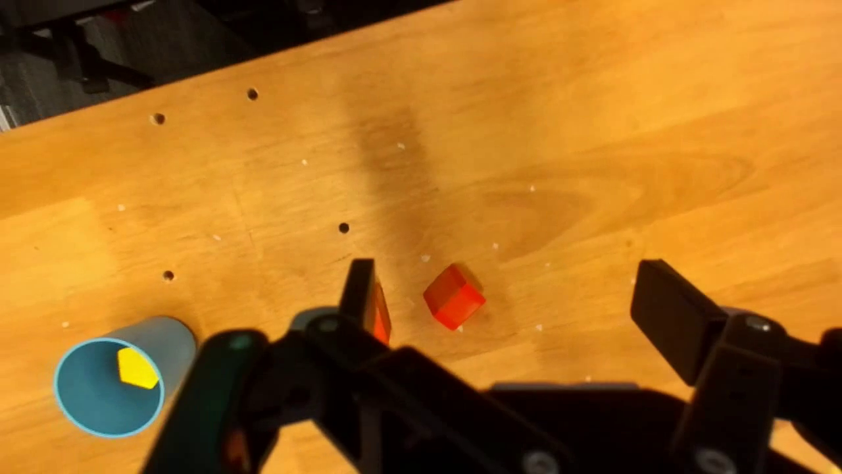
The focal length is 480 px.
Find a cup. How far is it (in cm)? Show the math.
Position in the image: (172, 342)
Opposite edges: (112, 332), (146, 428)
Apparent size = √((146 - 112)² + (428 - 332)²) = 102 px
Real size ≈ 7.9 cm
Distance from the camera = focal length · real size / apparent size = 480 · 7.9 / 102 = 37.2 cm
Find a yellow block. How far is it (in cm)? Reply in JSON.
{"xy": [137, 370], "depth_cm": 40.7}
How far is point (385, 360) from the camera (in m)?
0.094
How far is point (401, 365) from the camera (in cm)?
9.2
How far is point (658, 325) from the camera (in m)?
0.146
